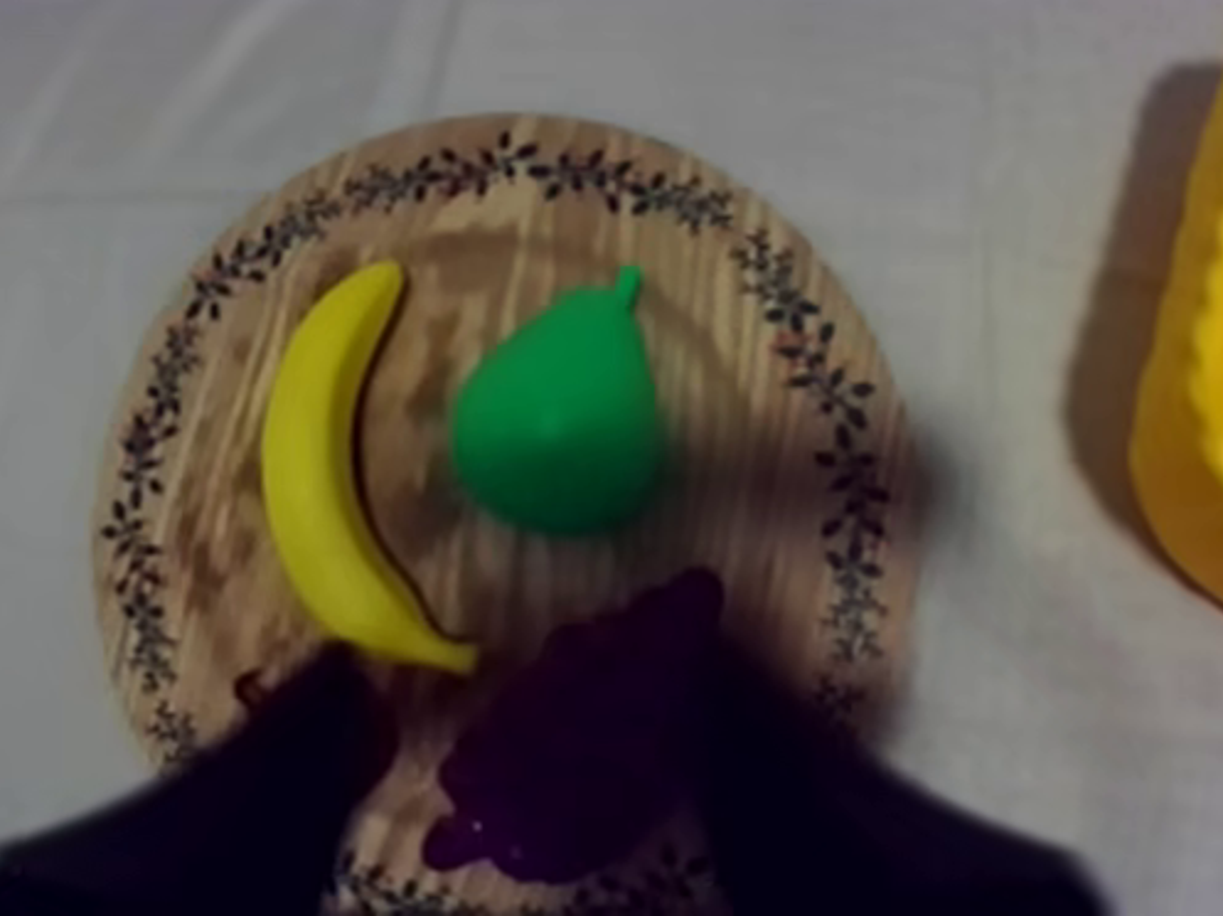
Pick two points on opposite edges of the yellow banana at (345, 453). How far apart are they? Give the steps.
True size ~ 12.3 cm
Endpoints: (316, 304), (385, 657)
Size in the image = sqrt((385 - 316)**2 + (657 - 304)**2) = 360 px
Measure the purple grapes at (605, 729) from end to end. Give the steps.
True size ~ 10.5 cm
Endpoints: (490, 858), (723, 599)
Size in the image = sqrt((723 - 490)**2 + (858 - 599)**2) = 348 px
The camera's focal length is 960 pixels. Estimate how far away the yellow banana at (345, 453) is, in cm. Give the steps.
Depth = focal length * true size / size in the image = 960 * 12.3 / 360 = 32.8 cm
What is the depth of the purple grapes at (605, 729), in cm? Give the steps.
Depth = focal length * true size / size in the image = 960 * 10.5 / 348 = 29.0 cm
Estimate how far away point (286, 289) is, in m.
0.356
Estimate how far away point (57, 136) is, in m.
0.410
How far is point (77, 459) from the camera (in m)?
0.372
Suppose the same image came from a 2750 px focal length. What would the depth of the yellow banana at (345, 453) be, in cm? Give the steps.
Depth = focal length * true size / size in the image = 2750 * 12.3 / 360 = 94.0 cm
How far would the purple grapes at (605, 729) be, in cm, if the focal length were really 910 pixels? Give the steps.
Depth = focal length * true size / size in the image = 910 * 10.5 / 348 = 27.5 cm
